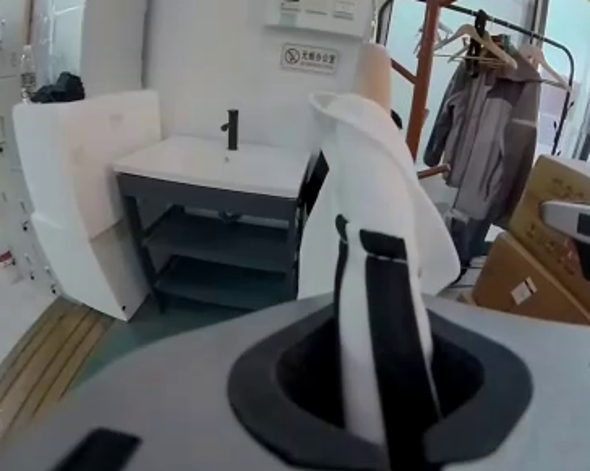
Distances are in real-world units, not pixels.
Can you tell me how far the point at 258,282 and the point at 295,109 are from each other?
2.703 ft

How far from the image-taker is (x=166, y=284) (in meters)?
1.199

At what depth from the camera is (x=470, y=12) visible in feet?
1.751

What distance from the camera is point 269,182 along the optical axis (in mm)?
808

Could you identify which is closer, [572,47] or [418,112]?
[418,112]

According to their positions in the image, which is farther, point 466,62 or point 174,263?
point 174,263

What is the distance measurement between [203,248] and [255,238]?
0.712 ft

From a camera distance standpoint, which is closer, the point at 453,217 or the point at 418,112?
the point at 418,112

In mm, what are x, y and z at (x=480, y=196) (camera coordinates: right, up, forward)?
(839, 142, 901)

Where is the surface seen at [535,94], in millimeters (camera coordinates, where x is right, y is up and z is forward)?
(881, 491, 515)

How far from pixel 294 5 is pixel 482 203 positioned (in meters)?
1.212

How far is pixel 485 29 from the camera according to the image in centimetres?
54.6

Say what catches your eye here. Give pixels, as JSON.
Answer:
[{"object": "cloth", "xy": [381, 198]}]

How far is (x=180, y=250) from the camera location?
103.7 centimetres

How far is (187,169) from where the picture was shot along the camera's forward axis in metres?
0.856

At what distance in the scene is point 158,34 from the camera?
880 millimetres

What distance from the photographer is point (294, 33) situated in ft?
2.655

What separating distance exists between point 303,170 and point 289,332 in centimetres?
86.8
